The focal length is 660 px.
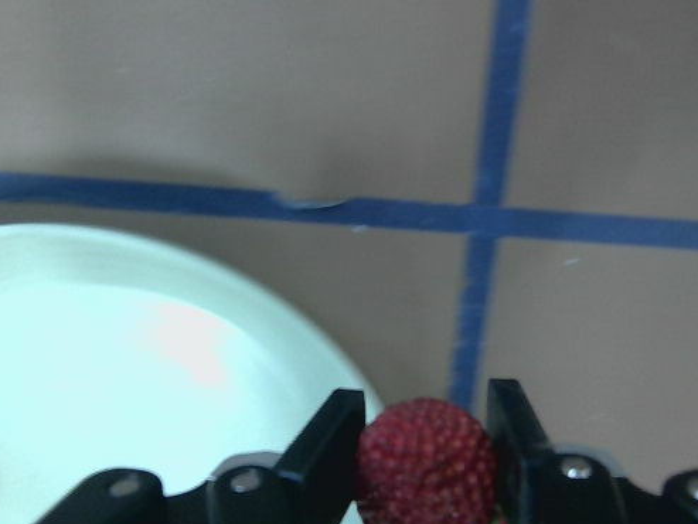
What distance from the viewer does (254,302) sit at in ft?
0.64

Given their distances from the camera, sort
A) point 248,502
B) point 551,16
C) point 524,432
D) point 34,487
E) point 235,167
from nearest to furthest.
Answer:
1. point 248,502
2. point 524,432
3. point 551,16
4. point 235,167
5. point 34,487

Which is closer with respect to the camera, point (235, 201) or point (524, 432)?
point (524, 432)

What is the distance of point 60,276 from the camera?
0.666 ft

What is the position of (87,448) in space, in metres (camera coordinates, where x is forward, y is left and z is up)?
(0.237, 0.092, -0.066)

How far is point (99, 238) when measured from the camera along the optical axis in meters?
0.18

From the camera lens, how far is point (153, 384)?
8.84 inches

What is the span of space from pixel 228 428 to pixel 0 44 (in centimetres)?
13.7

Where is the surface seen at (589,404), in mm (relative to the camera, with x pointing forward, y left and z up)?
(229, -84, -50)

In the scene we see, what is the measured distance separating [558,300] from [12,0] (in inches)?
7.15

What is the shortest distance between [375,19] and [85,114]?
0.285ft

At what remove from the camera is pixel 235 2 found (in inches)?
7.00

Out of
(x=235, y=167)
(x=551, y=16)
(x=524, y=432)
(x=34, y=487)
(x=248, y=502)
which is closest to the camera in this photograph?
(x=248, y=502)

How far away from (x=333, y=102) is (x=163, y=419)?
4.88 inches

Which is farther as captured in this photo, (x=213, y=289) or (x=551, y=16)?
(x=213, y=289)

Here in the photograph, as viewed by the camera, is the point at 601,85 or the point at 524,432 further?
the point at 601,85

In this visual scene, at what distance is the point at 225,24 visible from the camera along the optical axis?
0.592 ft

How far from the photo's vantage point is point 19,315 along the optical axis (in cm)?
21.2

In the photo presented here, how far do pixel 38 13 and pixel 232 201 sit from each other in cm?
7.2

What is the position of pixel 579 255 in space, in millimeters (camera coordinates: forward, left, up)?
(205, -72, 2)

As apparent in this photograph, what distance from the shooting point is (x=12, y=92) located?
0.19 metres

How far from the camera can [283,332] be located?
0.665 ft

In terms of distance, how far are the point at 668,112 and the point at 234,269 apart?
0.14 metres
